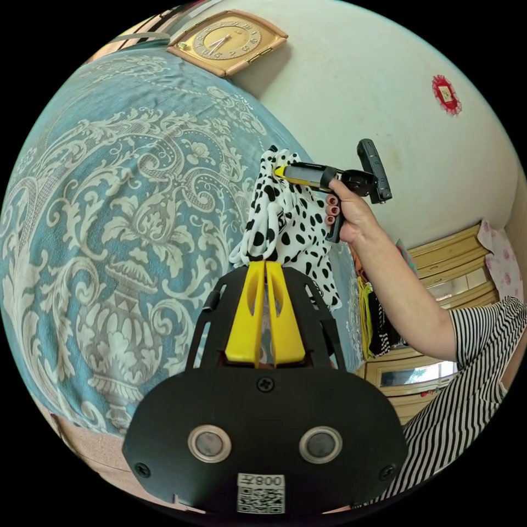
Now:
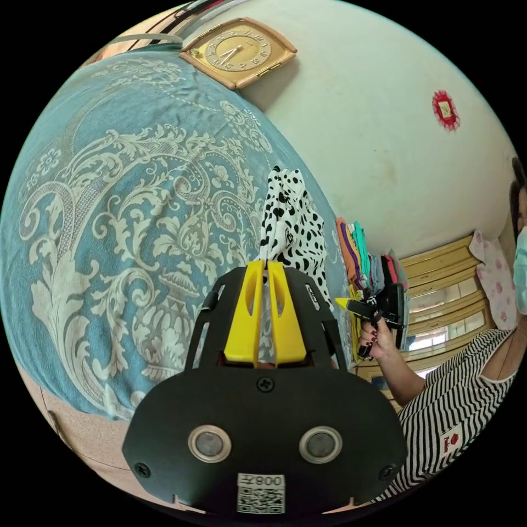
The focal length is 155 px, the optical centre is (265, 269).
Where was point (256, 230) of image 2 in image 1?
[243, 211]
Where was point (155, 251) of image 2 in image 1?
[104, 237]
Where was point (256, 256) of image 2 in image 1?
[239, 241]
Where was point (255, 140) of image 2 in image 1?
[246, 122]
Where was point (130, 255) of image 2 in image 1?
[76, 242]
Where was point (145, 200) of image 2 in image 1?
[102, 180]
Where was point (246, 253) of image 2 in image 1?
[227, 237]
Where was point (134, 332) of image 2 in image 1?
[78, 334]
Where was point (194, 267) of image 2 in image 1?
[152, 254]
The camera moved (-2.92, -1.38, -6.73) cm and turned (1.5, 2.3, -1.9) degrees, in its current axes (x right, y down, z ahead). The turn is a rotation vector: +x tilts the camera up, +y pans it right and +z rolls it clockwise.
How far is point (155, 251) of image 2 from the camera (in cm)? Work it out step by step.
Match in image 1: (104, 237)
Lens distortion: too large to triangulate
Estimated depth ≈ 16.5 cm
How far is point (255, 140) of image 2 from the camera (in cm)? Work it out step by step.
Match in image 1: (246, 122)
Lens distortion: too large to triangulate
Estimated depth ≈ 46.7 cm
